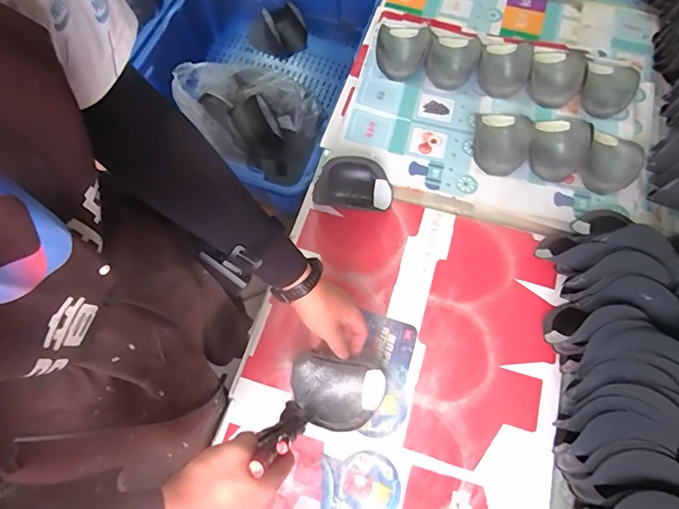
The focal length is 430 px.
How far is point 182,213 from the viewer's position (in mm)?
467

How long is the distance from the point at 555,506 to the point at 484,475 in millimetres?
101

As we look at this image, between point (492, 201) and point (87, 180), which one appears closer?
point (87, 180)

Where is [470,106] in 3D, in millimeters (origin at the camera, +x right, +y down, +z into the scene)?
(260, -292, 847)

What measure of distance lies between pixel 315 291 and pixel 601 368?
407 mm

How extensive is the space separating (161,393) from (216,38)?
3.340 feet

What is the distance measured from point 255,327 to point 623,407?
20.56 inches

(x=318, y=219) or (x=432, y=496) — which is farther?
(x=318, y=219)

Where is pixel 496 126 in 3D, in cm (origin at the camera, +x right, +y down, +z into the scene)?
(30.2, -24.7, 82.5)

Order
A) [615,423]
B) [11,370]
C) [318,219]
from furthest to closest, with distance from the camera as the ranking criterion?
[318,219] > [615,423] > [11,370]

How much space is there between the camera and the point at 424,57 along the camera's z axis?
87.9 cm

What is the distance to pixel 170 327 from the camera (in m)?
0.43

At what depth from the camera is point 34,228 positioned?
0.24 m

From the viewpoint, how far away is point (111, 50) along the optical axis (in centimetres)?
33.5

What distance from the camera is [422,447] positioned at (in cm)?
61.6

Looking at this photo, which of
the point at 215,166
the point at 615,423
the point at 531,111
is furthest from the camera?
the point at 531,111

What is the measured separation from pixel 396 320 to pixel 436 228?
17.8cm

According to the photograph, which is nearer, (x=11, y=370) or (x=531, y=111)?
(x=11, y=370)

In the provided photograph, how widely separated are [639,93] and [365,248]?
668 mm

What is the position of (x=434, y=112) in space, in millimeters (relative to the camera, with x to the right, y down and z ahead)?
(188, -283, 853)

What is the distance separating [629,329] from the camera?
0.59 metres

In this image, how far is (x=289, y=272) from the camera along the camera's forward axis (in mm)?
519

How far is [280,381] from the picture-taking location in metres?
0.65
